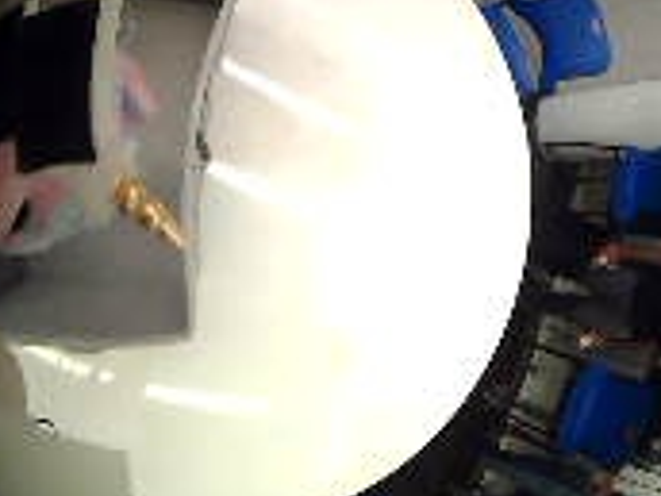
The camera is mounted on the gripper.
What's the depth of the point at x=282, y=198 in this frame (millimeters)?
Somewhere near 367 mm.
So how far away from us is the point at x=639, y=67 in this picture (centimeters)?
About 87.6 cm from the camera.
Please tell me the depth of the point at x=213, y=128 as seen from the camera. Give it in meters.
Somewhere near 0.325 m.
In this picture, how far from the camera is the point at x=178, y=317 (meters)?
Its depth is about 0.229 m.
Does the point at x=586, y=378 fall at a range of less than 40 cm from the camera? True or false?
false
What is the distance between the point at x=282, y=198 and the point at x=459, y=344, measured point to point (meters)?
~0.431 m
